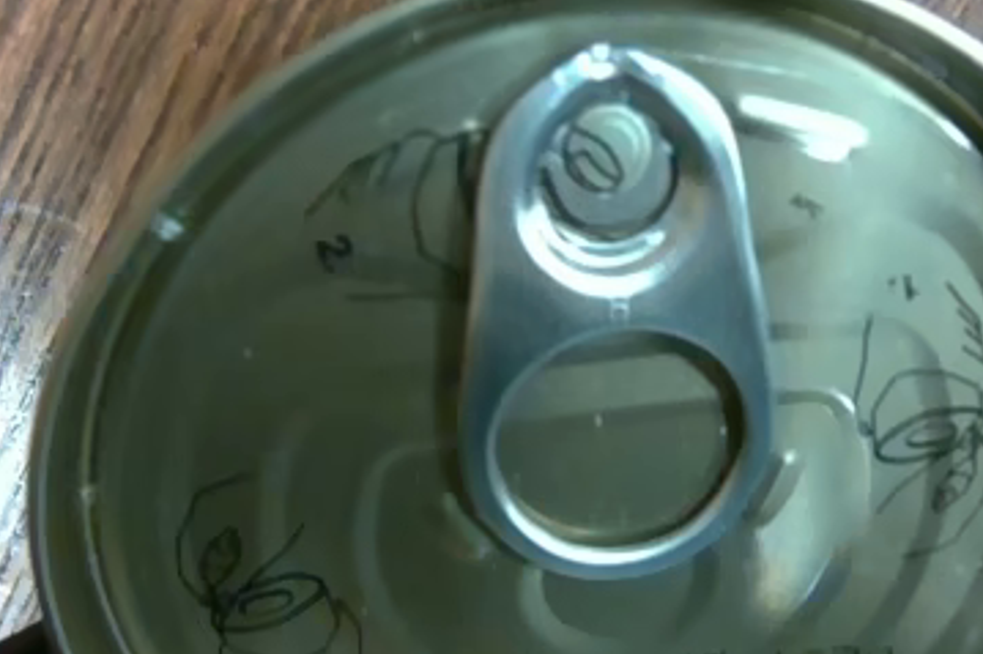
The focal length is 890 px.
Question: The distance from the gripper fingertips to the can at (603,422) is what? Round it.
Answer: 4 centimeters.

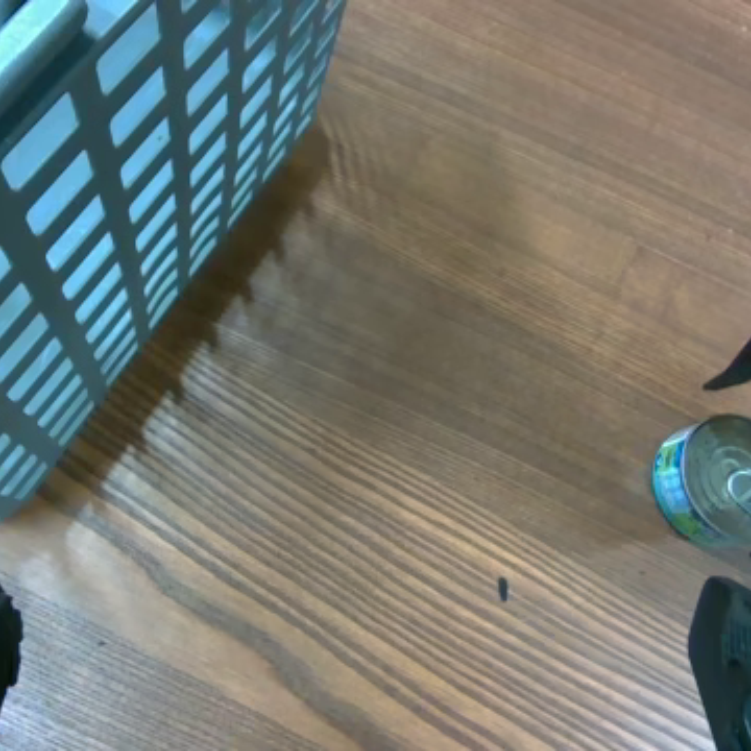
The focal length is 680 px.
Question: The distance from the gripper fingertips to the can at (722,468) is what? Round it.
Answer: 34 centimeters.

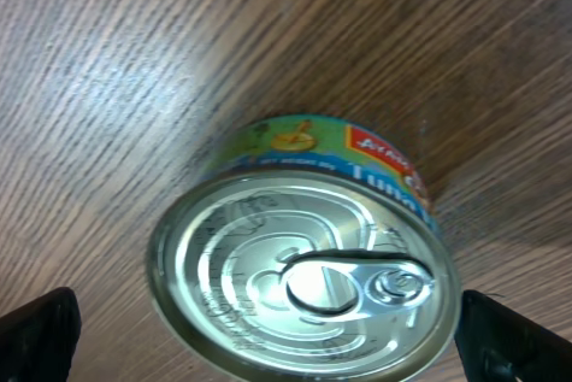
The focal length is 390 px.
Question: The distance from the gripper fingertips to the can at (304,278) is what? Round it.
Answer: 1 centimeter.

